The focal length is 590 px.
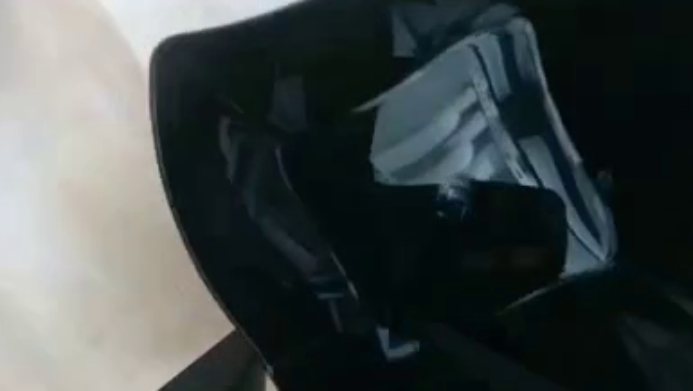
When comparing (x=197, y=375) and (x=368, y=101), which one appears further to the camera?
(x=368, y=101)

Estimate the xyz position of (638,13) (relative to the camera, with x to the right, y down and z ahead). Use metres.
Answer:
(0.054, -0.034, 0.119)

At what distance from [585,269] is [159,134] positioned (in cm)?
8.7

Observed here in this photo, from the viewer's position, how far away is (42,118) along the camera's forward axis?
11.2cm

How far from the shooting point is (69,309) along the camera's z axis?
117mm

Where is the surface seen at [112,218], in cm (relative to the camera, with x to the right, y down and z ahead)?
(-4.8, 0.5, 11.6)

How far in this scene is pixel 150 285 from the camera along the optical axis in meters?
0.118

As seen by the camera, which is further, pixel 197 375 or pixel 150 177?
pixel 150 177

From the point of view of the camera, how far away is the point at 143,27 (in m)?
0.112

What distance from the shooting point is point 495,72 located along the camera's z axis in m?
0.115

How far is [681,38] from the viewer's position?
0.396 feet

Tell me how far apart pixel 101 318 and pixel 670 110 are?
0.122m

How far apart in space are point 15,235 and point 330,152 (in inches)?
2.63

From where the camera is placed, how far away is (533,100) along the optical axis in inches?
4.60

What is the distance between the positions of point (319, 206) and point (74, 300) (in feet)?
0.183

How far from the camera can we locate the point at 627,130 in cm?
12.0

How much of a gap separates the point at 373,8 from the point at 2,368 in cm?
10.6

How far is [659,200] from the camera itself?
0.122 m

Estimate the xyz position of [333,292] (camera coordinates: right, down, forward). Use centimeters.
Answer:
(-0.3, 1.8, 10.8)

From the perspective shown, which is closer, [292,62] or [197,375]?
[197,375]
